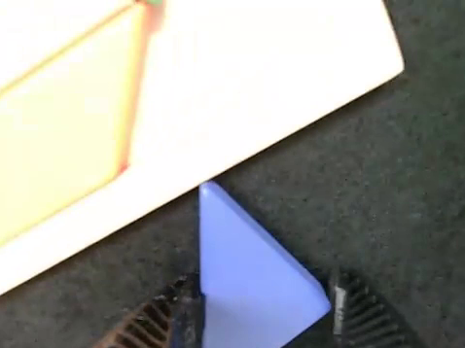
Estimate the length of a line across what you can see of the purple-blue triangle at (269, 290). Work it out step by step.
Actual size ≈ 3.3 cm
Edge pixels: (202, 292), (323, 290)
Apparent size = sqrt((323 - 202)^2 + (292 - 290)^2) = 121 px
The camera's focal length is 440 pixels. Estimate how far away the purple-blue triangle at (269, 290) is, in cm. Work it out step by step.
Distance from the camera = focal length * actual size / apparent size = 440 * 3.3 / 121 = 12.0 cm
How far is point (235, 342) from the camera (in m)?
0.122
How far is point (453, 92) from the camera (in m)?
0.102
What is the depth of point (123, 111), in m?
0.095
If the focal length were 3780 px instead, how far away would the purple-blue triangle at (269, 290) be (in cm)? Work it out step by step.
Distance from the camera = focal length * actual size / apparent size = 3780 * 3.3 / 121 = 103.1 cm
